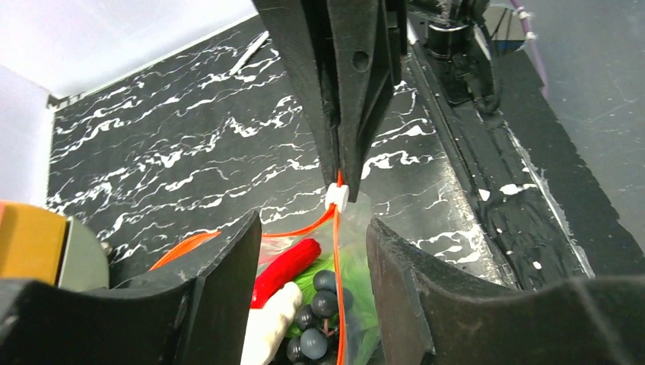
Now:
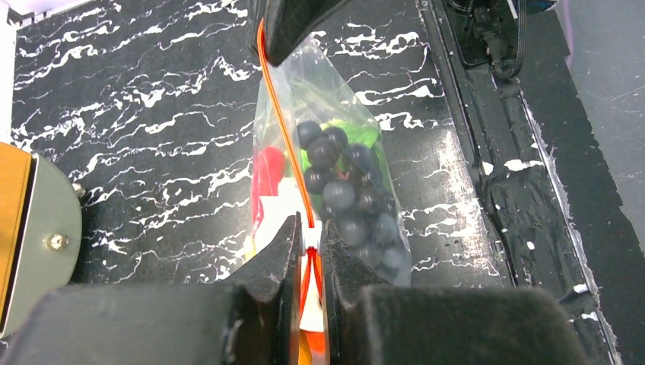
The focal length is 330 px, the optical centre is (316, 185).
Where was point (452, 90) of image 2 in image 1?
[442, 126]
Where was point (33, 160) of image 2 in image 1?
[68, 223]
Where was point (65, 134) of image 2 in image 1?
[93, 198]
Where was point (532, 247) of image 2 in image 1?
[539, 267]
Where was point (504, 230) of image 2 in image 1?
[509, 252]
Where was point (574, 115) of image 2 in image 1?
[558, 139]
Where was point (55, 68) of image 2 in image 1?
[87, 141]
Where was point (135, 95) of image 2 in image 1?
[156, 158]
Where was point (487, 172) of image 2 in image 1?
[484, 199]
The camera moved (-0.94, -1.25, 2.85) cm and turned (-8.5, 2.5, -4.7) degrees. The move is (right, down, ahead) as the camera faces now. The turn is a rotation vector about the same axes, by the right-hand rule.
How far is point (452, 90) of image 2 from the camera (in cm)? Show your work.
Match in image 1: (442, 126)
Lens distortion: small
With the camera's turn undone = (442, 126) rotated by (8.5, -2.5, 4.7) degrees = (436, 86)
Parallax in x = 436 - 452 = -16 px
Pixels from centre = 436 - 316 = 120 px
Depth = (focal length * move right - pixels from centre * move ahead) / parallax = (330 * (-0.94) - 120 * 2.85) / (-16) = (-310.2 - 342) / (-16) = -652.2 / (-16) = 40.8 cm
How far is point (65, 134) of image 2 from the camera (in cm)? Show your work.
Match in image 1: (93, 198)
Lens distortion: small
With the camera's turn undone = (93, 198) rotated by (8.5, -2.5, 4.7) degrees = (71, 129)
Parallax in x = 71 - 65 = 6 px, too small to triangulate
Depth by eye ≈ 53.6 cm
